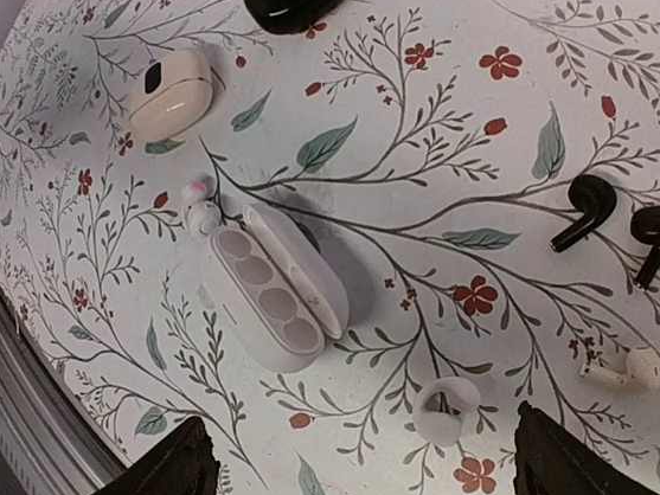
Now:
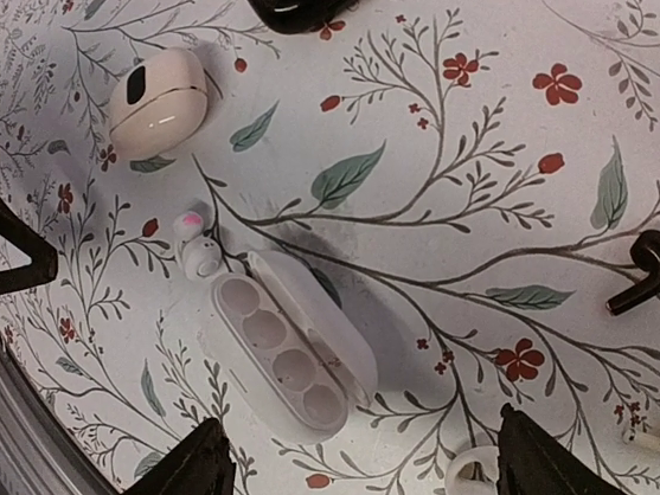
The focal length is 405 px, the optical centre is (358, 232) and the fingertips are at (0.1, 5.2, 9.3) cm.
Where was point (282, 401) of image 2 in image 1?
[266, 327]
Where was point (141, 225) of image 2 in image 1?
[153, 198]
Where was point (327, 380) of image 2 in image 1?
[306, 315]
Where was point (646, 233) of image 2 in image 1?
[580, 178]
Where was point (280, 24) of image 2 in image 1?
[273, 26]
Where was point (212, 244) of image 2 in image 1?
[213, 206]
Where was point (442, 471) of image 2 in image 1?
[411, 405]
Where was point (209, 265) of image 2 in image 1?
[210, 224]
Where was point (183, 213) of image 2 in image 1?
[189, 183]
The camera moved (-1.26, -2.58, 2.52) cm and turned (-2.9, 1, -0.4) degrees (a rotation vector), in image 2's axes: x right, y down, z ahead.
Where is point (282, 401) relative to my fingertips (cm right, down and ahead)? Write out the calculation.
Match in image 1: (266, 327)
Lens distortion: too large to triangulate
Estimated depth ~ 11.6 cm
Right of the camera ~ -2.3 cm
Down from the camera ~ 5.2 cm
From the fingertips = (right, down, depth) - fingertips = (-2.3, 5.2, 11.6) - (0.1, 5.2, 9.3) = (-2.4, 0.0, 2.3) cm
Between the fingers? no
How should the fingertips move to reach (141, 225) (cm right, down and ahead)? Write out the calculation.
Match in image 1: (153, 198)
Lens distortion: significant, but it mostly cancels in the depth
With the camera's turn undone = (153, 198) rotated by (2.9, -1, 0.4) degrees = (143, 175)
Parallax in y = 175 - 225 = -50 px
Pixels from centre = 175 - 232 = -57 px
Depth = (focal length * move down - pixels from centre * move ahead) / parallax = (405 * (-2.58) - (-57) * 2.52) / (-50) = (-1044.9 - (-143.64)) / (-50) = -901.26 / (-50) = 18.0 cm
Right of the camera ~ -10.7 cm
Down from the camera ~ -0.3 cm
From the fingertips = (right, down, depth) - fingertips = (-10.7, -0.3, 18.0) - (0.1, 5.2, 9.3) = (-10.8, -5.5, 8.7) cm
Between the fingers? no
